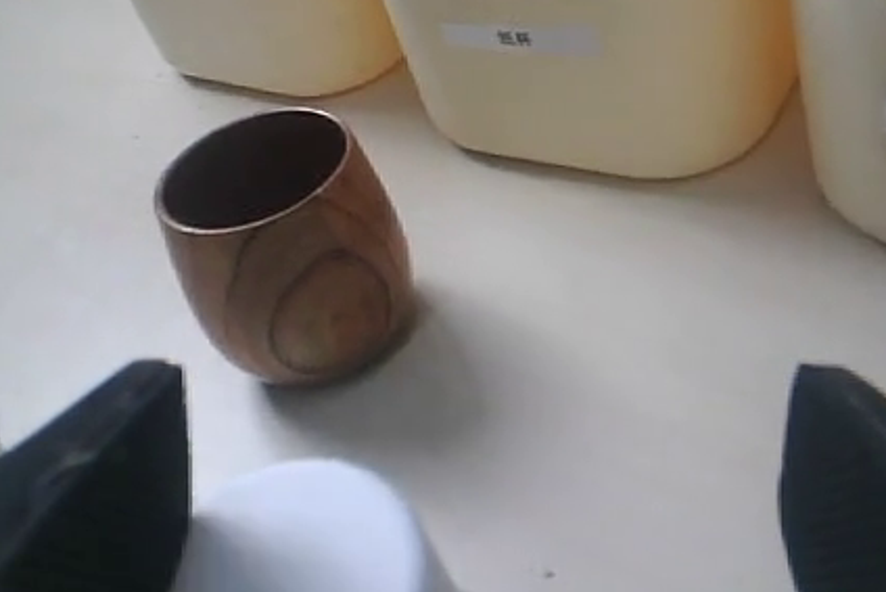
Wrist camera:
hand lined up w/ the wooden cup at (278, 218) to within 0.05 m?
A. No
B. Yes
A. No
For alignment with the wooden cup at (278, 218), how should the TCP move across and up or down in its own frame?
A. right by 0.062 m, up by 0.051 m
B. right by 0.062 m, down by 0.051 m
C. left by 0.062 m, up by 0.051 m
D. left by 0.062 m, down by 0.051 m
D. left by 0.062 m, down by 0.051 m
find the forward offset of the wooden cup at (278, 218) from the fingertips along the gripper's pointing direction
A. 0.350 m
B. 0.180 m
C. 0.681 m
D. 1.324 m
B. 0.180 m
